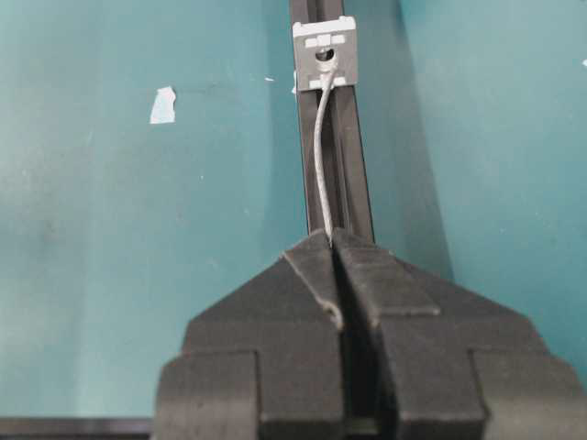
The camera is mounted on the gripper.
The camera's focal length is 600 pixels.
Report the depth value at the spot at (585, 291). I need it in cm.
20.0 cm.
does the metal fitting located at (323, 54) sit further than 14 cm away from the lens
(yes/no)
Yes
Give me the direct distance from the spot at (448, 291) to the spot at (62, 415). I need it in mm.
I'd say 155 mm.
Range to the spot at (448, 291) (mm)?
Somewhere near 100 mm.
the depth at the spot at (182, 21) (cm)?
It's 27.4 cm away.
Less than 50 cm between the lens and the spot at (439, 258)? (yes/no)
Yes
